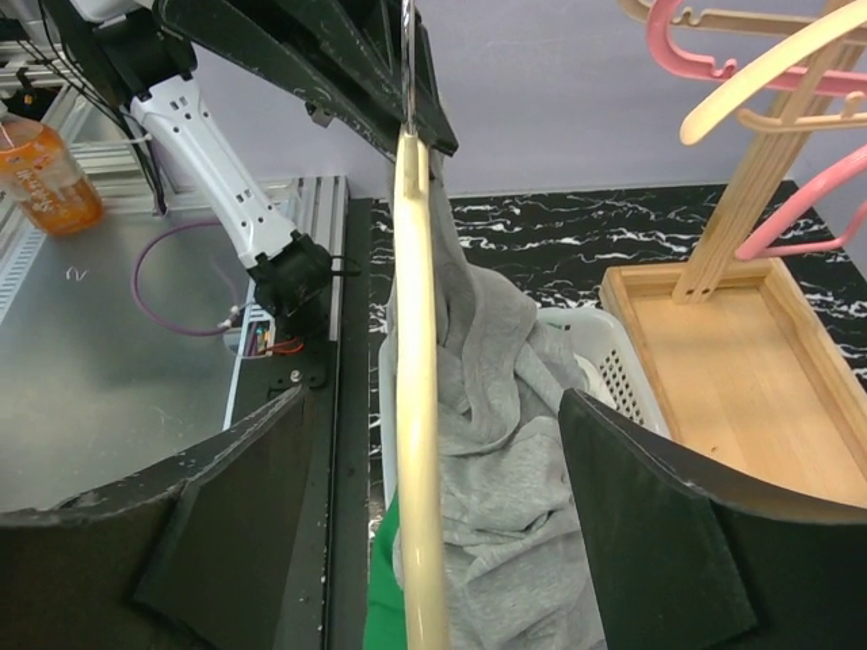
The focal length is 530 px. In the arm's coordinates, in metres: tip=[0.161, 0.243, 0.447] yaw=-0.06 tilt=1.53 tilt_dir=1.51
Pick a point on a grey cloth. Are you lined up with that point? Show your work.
Grey cloth: at (516, 558)
Going straight down, the gripper lands at: (432, 399)
Gap right in the picture ≈ 0.054 m
Gap up in the picture ≈ 0.015 m (measured parallel to the ground, though from here the point appears below the landing spot)
Picture right, in the arm's axes = (cos(yaw), sin(yaw)) = (cos(-0.06), sin(-0.06)) = (0.998, -0.060)
Picture up, in the arm's axes = (-sin(yaw), cos(yaw)) = (0.060, 0.998)
Move = gap right · picture right + gap up · picture up = 0.054 · (0.998, -0.060) + 0.015 · (0.060, 0.998) = (0.055, 0.012) m
Goal = tip + move = (0.161, 0.243) + (0.055, 0.012) = (0.216, 0.255) m
Distance to move = √(0.055² + 0.012²) = 0.056 m
Lined up (within 0.02 m)? 0.056 ≥ 0.02, so no
